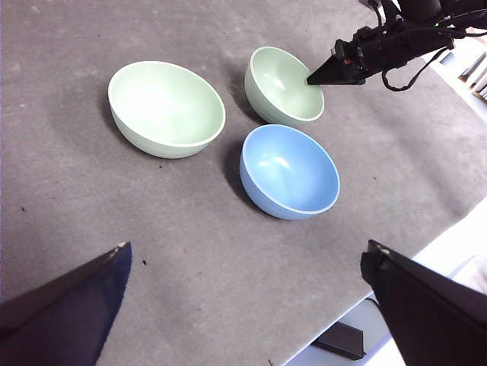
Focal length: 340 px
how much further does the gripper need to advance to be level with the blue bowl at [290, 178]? Approx. 34.5 centimeters.
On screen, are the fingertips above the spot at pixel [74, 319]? Yes.
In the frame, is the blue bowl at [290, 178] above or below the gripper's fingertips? Above.
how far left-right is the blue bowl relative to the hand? 5.9 centimeters to the right.
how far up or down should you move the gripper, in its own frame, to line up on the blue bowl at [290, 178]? 9.3 centimeters down.
